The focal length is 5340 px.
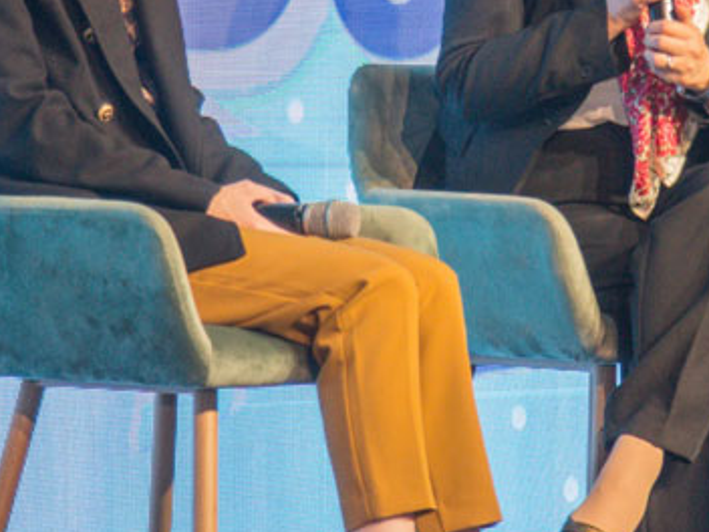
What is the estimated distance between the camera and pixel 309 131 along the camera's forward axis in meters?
7.83

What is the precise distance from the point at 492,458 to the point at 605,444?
5.78 ft

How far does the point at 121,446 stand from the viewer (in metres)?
7.48

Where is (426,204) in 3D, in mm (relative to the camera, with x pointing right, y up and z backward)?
(90, 78, -6755)

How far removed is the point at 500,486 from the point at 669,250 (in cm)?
189

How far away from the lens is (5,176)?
6.12m

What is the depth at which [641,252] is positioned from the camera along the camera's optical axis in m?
6.54

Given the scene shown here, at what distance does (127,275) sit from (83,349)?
189 mm

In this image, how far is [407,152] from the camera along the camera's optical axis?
287 inches

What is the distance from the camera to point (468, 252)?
22.0 ft

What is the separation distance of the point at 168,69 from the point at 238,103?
1356mm

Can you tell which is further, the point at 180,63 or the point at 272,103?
the point at 272,103

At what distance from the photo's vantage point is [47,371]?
607 centimetres

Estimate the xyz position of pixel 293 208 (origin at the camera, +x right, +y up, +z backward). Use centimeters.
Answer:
(-7, 7, -619)

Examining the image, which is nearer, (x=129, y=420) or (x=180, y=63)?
(x=180, y=63)

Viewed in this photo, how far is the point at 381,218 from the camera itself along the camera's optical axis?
6.34 m

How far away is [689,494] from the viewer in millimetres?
6676

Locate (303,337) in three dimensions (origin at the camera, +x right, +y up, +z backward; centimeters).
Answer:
(-6, -8, -600)

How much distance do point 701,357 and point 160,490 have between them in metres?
0.75

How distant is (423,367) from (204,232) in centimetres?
29
